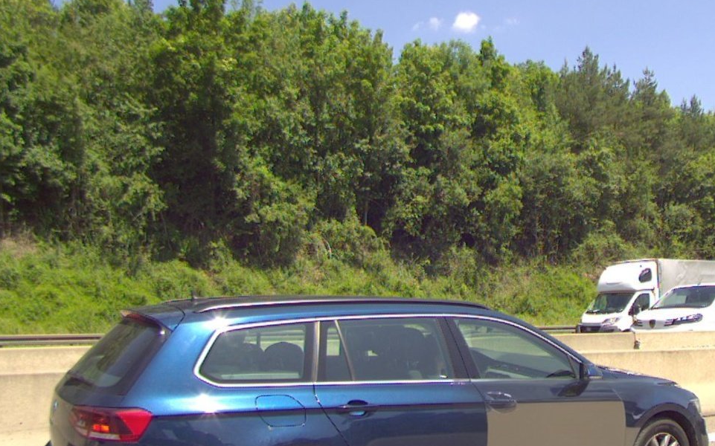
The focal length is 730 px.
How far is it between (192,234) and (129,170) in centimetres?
453

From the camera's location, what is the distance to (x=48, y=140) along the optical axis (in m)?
33.7

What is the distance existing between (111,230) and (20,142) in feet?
17.9

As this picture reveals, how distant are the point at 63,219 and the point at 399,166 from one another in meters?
17.5

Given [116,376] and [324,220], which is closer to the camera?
[116,376]

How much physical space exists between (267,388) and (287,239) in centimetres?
3466

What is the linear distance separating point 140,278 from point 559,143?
30058 millimetres

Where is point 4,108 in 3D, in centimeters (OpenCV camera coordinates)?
(-1487, -457, 3257)

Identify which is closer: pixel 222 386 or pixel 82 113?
pixel 222 386

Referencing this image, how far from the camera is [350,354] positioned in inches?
215

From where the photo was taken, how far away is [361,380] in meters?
3.92

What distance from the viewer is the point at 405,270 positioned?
4130 centimetres

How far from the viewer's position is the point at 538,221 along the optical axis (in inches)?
1863

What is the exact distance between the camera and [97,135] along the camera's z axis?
118 ft

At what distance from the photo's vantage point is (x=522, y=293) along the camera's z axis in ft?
135

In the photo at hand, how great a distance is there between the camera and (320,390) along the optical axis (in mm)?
3780

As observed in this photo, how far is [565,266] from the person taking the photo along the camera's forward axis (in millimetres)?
45970

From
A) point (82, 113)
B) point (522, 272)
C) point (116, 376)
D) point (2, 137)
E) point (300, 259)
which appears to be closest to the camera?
point (116, 376)

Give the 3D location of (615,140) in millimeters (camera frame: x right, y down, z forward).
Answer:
(18106, -5536, 50850)

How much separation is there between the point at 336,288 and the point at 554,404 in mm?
32653

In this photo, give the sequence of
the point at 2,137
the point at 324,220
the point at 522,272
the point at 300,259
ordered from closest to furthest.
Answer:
the point at 2,137 → the point at 300,259 → the point at 324,220 → the point at 522,272

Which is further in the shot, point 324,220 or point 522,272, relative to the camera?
point 522,272

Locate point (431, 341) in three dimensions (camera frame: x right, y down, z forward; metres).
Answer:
(0.44, 0.68, 4.29)
